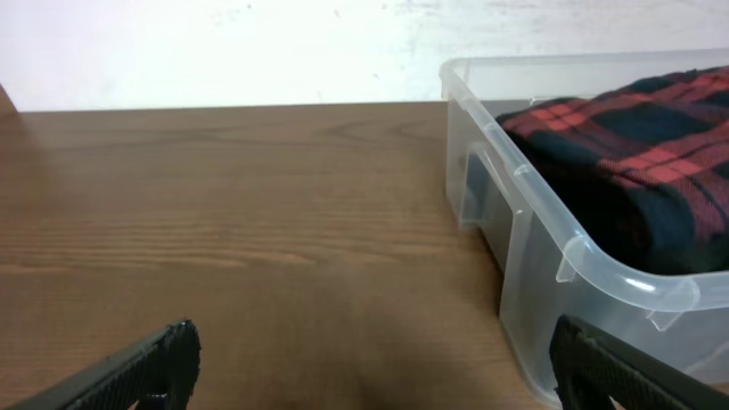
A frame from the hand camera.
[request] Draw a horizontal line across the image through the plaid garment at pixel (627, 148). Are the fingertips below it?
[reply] Yes.
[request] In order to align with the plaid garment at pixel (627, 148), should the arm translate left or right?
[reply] Right.
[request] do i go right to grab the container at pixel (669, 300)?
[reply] Yes.
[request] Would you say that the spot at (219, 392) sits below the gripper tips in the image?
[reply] Yes.
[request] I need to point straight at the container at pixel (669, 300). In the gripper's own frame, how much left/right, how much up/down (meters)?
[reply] Right: 0.116 meters / down: 0.021 meters.
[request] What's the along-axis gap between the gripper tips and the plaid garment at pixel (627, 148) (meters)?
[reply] 0.137 meters.
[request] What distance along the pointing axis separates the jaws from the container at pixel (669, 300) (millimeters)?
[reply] 39 millimeters.
